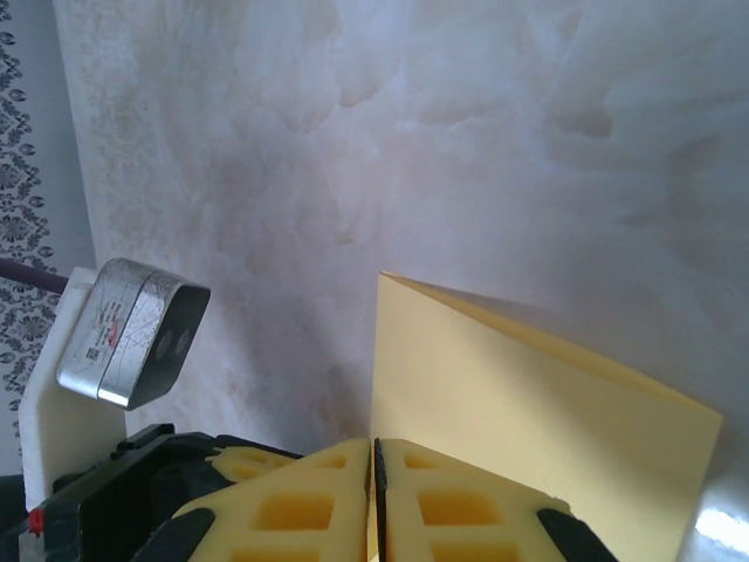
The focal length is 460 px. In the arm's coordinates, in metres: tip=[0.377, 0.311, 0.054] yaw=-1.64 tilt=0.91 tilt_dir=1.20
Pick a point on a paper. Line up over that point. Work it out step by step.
Paper: at (472, 385)
Spot straight below the gripper: (501, 400)
Error right in the image ≈ -0.009 m
Error up in the image ≈ 0.001 m
Image right, in the arm's axes = (cos(yaw), sin(yaw)) = (cos(-1.64), sin(-1.64)) = (-0.069, -0.998)
Image up, in the arm's axes = (-sin(yaw), cos(yaw)) = (0.998, -0.069)
Move = error right × image right + error up × image up = -0.009 × (-0.069, -0.998) + 0.001 × (0.998, -0.069) = (0.002, 0.009) m
Goal = tip + move = (0.377, 0.311) + (0.002, 0.009) = (0.379, 0.320) m
Length of the move = √(0.002² + 0.009²) = 0.009 m
Lined up before the move (within 0.02 m)? 0.009 < 0.02, so yes
